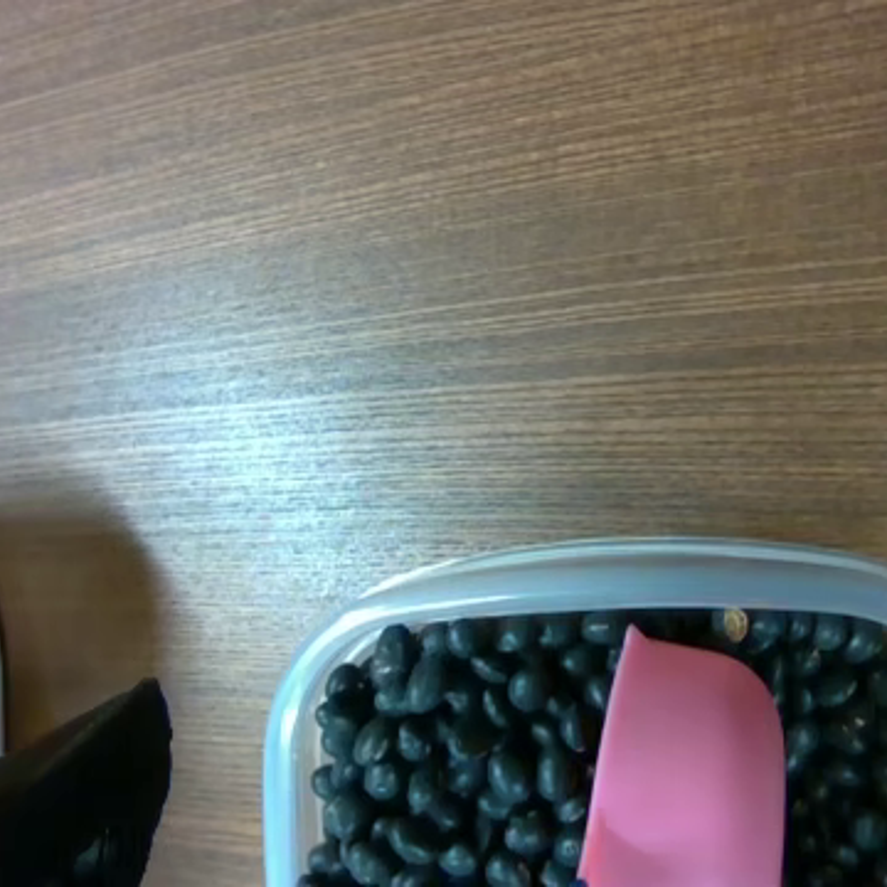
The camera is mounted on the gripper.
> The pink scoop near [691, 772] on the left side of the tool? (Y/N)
N
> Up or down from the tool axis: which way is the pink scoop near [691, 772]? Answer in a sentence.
In gripper coordinates, the vertical direction toward the pink scoop near [691, 772] is down.
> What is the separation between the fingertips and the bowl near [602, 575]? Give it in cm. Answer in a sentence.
Distance from the claw tips to the bowl near [602, 575] is estimated at 6.4 centimeters.
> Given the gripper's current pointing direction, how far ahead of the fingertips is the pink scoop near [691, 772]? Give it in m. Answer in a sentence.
The axial distance from the jaws to the pink scoop near [691, 772] is 0.034 meters.
